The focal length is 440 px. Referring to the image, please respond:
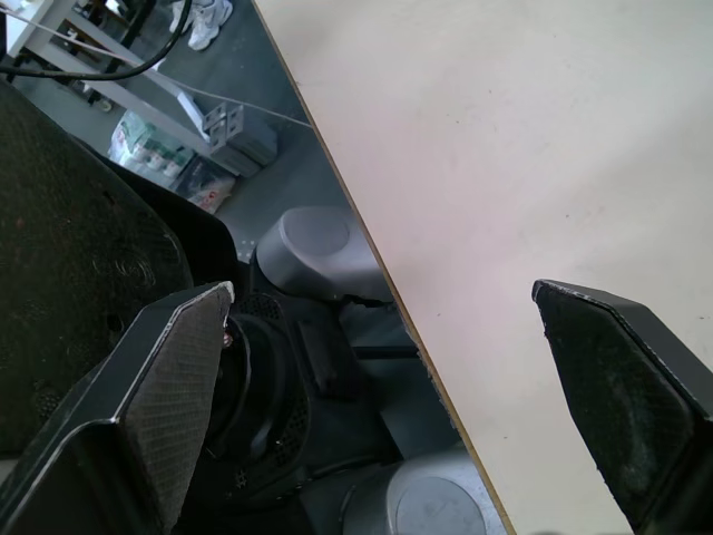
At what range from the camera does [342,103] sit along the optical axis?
0.246 metres

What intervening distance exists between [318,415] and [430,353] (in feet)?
0.501

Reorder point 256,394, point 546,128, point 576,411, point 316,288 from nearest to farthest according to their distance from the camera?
point 576,411 < point 546,128 < point 256,394 < point 316,288

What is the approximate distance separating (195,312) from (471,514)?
10.38 inches

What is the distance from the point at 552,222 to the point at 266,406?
7.53 inches

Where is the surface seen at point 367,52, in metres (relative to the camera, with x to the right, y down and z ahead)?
(0.006, -0.120, 0.248)

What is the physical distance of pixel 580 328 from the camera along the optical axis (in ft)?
0.270

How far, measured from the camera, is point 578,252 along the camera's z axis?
14.3 cm

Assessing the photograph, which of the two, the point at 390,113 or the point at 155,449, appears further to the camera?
the point at 390,113

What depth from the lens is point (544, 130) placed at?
169 millimetres

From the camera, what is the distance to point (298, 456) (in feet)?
0.855

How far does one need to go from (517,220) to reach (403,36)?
0.135m

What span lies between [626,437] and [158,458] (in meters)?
0.074

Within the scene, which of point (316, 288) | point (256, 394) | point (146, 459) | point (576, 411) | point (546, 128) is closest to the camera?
point (146, 459)

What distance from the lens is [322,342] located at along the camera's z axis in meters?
0.332

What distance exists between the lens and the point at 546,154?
165 mm

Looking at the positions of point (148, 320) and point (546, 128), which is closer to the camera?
point (148, 320)

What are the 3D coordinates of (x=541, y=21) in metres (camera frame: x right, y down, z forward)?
(0.081, -0.106, 0.188)

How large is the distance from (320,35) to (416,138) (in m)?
0.126

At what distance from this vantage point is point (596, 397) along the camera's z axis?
0.078 m

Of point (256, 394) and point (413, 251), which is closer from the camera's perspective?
point (413, 251)

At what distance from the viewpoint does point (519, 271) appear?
0.153 m

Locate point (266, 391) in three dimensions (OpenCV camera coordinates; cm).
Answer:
(-5.4, 7.7, 26.3)
